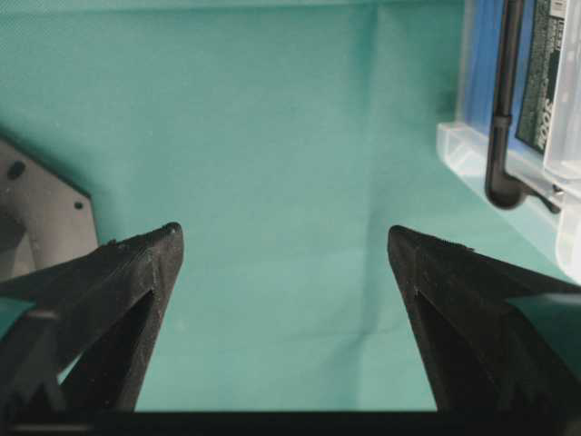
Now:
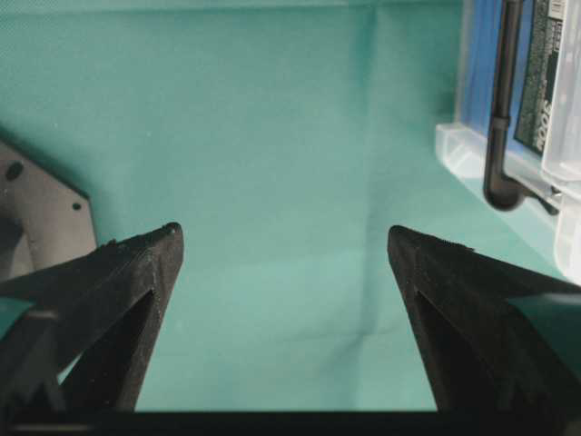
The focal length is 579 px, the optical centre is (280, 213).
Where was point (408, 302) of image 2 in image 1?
on the gripper
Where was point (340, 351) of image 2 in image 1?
[341, 350]
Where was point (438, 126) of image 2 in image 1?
[439, 125]
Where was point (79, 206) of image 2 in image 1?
[81, 205]
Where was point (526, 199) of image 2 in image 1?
[527, 197]
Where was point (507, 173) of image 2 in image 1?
[508, 172]
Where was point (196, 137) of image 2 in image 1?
[197, 136]
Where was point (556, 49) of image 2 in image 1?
[558, 48]
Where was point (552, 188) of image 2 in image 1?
[554, 186]
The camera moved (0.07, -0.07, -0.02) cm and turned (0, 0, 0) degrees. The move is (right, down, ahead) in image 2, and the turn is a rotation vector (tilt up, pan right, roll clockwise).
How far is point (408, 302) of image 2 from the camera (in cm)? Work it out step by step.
Match in image 1: it moves with the camera, so can't triangulate
Depth ≈ 14.9 cm
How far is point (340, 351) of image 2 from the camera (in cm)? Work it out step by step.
Match in image 1: (341, 350)
Lens distortion: small
Without the rotation = (341, 350) rotated by (0, 0, 0) degrees = (341, 350)
Disparity in x = 341 - 340 = 1 px, too small to triangulate
Depth ≈ 46.6 cm
